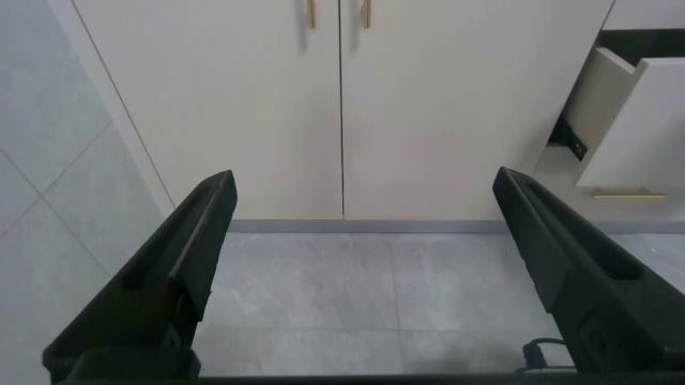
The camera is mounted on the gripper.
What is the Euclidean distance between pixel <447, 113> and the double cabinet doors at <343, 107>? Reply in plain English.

The vector from pixel <447, 113> to the double cabinet doors at <343, 107> has a length of 19.7 centimeters.

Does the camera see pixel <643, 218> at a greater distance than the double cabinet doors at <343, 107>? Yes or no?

yes

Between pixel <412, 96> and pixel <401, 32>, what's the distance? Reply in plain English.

In the real scene, pixel <412, 96> and pixel <401, 32> are separated by 11.6 centimeters, point to point.

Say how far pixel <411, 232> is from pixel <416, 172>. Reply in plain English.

Pixel <416, 172> lies at a distance from pixel <411, 232> of about 25.7 centimeters.

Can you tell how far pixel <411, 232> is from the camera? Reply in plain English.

Pixel <411, 232> appears at a camera distance of 96.9 centimeters.

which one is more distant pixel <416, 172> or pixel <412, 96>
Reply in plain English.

Between pixel <416, 172> and pixel <412, 96>, the more distant from the lens is pixel <416, 172>.

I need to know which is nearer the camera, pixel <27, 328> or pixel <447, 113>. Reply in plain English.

The nearer to the camera, of pixel <27, 328> and pixel <447, 113>, is pixel <27, 328>.

